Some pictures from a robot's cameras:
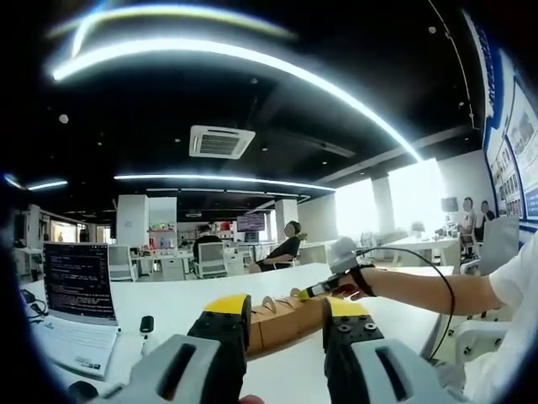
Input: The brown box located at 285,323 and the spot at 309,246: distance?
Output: 4.18m.
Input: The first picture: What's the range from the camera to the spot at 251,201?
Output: 5.71m.
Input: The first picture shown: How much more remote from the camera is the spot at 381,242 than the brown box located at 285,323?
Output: 3.80m.
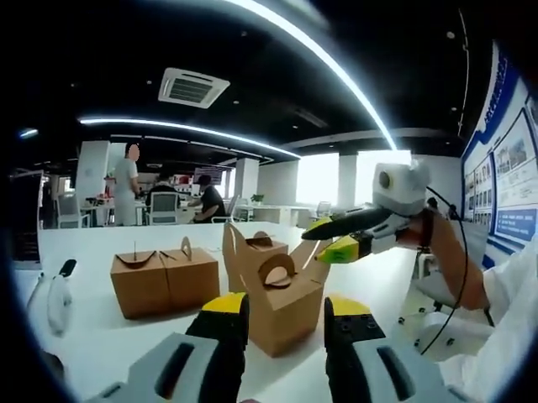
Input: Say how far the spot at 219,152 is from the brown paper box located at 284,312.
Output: 5.63m.
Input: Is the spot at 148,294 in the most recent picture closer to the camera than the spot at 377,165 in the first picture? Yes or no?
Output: Yes.
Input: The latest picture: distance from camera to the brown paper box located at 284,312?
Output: 0.17m.
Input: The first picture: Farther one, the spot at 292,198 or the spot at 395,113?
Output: The spot at 292,198.
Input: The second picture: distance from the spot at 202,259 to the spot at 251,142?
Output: 4.43m.
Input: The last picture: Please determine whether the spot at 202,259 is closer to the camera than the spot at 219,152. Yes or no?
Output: Yes.
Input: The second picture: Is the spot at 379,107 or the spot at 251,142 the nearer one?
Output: The spot at 379,107.
